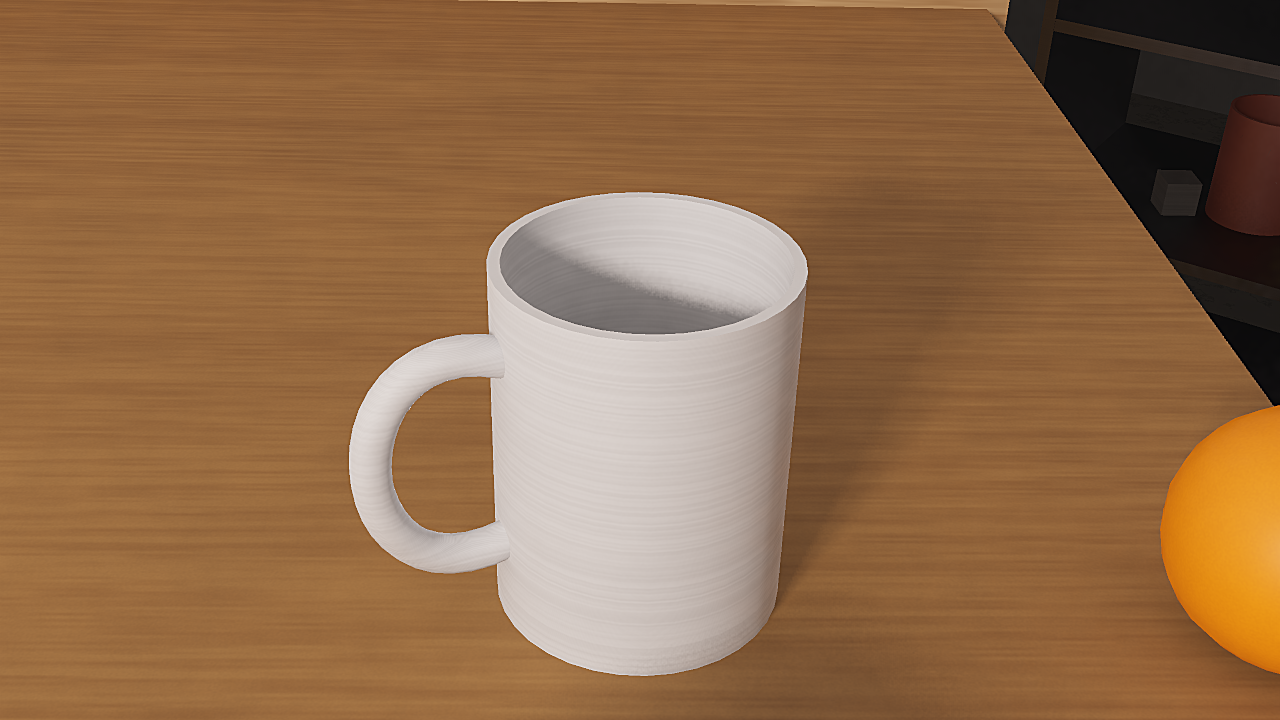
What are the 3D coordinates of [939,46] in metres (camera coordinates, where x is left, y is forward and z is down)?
(-0.158, 0.768, -0.166)

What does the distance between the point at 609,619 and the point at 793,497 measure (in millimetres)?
93

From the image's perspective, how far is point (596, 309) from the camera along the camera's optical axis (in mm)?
386

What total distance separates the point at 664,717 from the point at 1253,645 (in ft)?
0.465

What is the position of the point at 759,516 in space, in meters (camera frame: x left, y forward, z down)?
(-0.029, 0.351, 0.038)

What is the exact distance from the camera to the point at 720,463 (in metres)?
0.332

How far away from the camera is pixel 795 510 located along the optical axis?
1.377ft

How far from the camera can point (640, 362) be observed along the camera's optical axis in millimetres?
313

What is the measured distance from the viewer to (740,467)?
0.337 metres

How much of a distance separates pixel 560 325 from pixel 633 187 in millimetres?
299

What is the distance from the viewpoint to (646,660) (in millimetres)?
358

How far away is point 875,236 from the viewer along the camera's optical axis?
573mm

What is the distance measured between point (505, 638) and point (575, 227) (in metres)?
0.106

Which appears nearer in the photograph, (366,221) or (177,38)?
(366,221)

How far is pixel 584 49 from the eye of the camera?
0.751 meters

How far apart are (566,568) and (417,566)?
3.8cm

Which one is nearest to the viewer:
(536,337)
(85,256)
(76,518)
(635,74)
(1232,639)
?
(536,337)

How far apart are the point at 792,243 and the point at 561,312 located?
0.066 metres

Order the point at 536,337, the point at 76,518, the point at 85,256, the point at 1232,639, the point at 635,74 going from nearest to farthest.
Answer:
the point at 536,337, the point at 1232,639, the point at 76,518, the point at 85,256, the point at 635,74

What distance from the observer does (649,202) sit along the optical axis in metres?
0.373

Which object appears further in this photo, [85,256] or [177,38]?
[177,38]

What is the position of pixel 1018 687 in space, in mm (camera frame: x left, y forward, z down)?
(-94, 360, 81)
